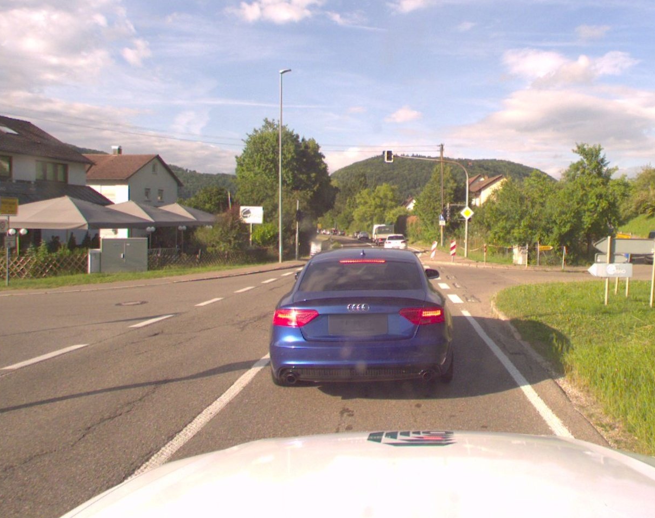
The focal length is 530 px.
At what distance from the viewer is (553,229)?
84.0 feet

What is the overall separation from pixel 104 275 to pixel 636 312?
20.6 meters

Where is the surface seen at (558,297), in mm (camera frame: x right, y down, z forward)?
(5364, 873, 11485)

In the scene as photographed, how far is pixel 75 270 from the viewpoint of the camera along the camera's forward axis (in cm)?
2470

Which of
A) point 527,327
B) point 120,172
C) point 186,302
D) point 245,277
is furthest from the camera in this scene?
point 120,172

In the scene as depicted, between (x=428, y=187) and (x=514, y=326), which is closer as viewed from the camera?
(x=514, y=326)

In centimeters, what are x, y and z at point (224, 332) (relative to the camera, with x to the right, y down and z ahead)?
(-156, 116, 890)

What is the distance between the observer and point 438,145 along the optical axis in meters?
49.9

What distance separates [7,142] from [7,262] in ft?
55.8

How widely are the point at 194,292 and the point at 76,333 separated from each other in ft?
22.3

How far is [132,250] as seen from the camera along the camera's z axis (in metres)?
25.0

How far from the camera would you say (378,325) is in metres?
4.81

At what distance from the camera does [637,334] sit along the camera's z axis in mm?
7311

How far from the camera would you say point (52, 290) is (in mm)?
20306

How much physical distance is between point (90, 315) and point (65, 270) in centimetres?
1343

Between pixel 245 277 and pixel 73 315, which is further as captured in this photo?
pixel 245 277

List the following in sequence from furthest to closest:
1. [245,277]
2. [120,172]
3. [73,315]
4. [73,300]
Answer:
[120,172]
[245,277]
[73,300]
[73,315]

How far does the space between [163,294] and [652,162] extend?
77.1m

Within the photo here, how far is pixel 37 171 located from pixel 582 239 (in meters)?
36.2

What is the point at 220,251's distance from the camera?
106 ft

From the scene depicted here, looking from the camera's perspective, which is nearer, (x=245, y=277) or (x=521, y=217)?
(x=245, y=277)

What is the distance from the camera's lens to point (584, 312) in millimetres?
9337

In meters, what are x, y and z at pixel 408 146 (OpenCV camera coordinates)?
(8.04, -10.62, 49.05)
